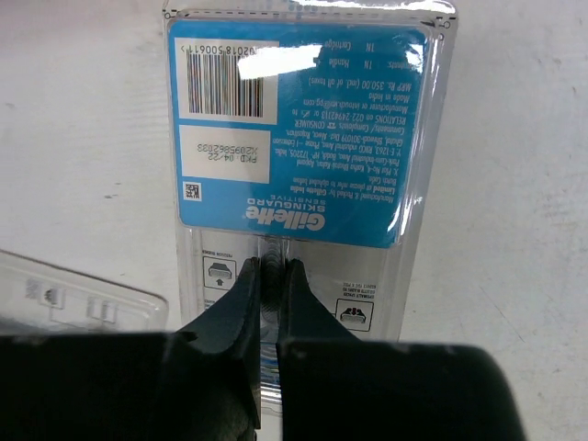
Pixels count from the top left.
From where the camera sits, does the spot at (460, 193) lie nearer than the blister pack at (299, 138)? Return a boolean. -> false
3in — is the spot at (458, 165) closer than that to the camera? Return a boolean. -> false
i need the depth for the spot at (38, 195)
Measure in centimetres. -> The depth is 21.1cm.
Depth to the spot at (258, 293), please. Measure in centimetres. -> The camera is 10.4cm from the spot at (258, 293).
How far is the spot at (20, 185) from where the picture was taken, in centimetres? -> I'd estimate 21.0cm.
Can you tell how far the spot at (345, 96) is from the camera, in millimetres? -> Close to 112mm.
